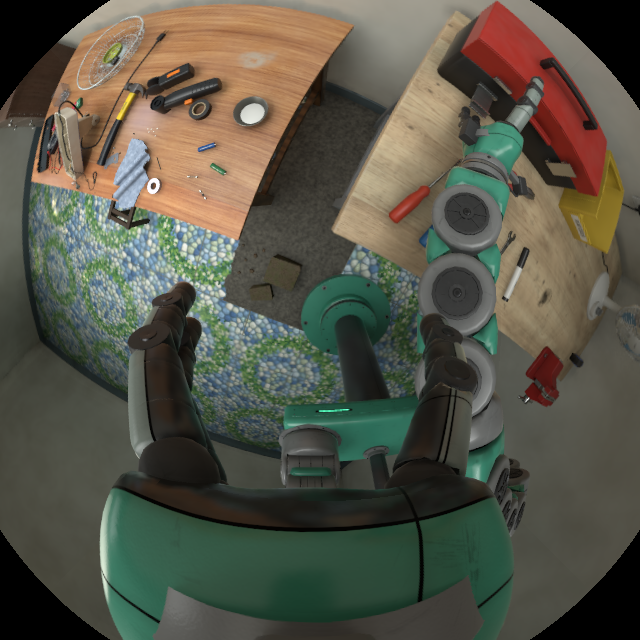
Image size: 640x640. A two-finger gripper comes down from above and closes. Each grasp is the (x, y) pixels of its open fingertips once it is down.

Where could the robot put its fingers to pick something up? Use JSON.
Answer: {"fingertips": [[231, 111], [254, 127]]}

